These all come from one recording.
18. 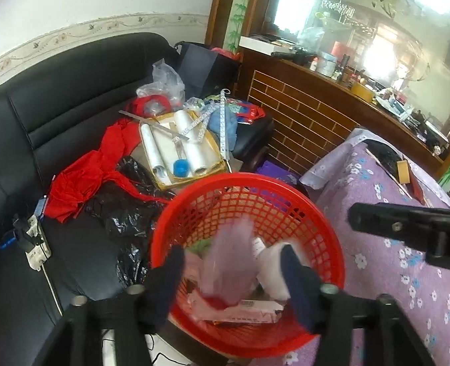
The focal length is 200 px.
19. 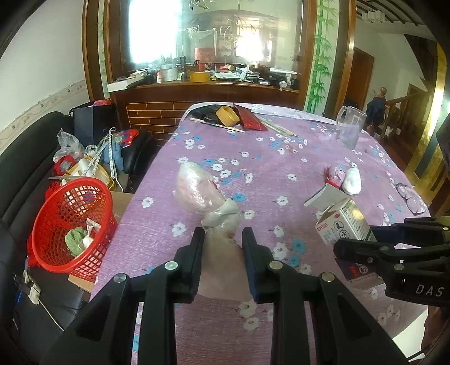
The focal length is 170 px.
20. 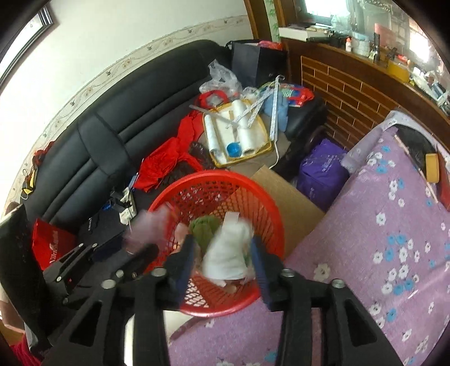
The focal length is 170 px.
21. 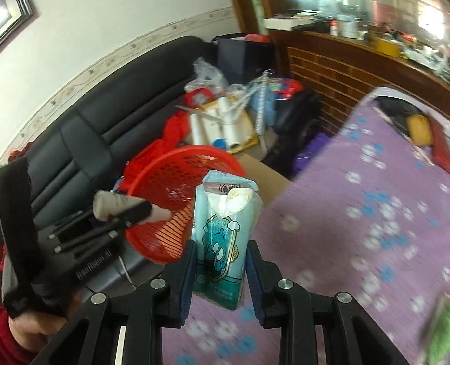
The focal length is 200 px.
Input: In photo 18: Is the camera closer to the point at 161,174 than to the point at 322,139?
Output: yes
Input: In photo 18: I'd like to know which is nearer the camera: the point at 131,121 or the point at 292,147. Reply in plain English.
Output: From the camera's viewpoint, the closer of the point at 131,121 and the point at 292,147 is the point at 131,121.
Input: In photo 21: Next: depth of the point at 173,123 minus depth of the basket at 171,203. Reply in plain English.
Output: The front-to-back separation from the basket at 171,203 back to the point at 173,123 is 0.578m.
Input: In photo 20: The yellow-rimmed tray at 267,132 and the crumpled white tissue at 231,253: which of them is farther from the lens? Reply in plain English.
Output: Seen from the camera, of the yellow-rimmed tray at 267,132 and the crumpled white tissue at 231,253 the further one is the yellow-rimmed tray.
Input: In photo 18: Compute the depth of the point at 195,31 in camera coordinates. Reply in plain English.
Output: The point at 195,31 is at a depth of 1.158m.
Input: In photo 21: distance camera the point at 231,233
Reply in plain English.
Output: Looking through the camera, the point at 231,233 is about 0.109m away.
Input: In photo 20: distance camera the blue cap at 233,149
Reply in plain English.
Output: Relative to the camera, the blue cap at 233,149 sits at a depth of 0.660m.
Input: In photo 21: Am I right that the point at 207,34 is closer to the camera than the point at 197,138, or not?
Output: no
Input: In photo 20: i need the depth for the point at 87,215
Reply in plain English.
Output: The point at 87,215 has a depth from the camera of 0.844m.
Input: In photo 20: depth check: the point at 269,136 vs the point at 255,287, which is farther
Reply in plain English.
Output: When the point at 269,136 and the point at 255,287 are compared by camera distance, the farther is the point at 269,136.
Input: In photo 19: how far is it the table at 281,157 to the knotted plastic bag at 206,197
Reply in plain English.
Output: The Euclidean distance from the table at 281,157 to the knotted plastic bag at 206,197 measures 0.351m.
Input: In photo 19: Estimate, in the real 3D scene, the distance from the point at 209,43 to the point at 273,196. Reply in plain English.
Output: From the point at 209,43 to the point at 273,196 it is 1.014m.
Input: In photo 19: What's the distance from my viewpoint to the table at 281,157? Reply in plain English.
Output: In camera coordinates, the table at 281,157 has a depth of 0.418m.
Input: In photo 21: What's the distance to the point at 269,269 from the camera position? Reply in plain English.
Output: Looking through the camera, the point at 269,269 is about 0.087m away.
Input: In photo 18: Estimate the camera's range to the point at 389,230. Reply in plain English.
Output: The point at 389,230 has a depth from the camera of 0.089m.
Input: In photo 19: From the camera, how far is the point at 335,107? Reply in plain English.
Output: The point at 335,107 appears at a camera distance of 0.821m.
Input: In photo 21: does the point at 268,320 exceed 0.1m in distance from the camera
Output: no
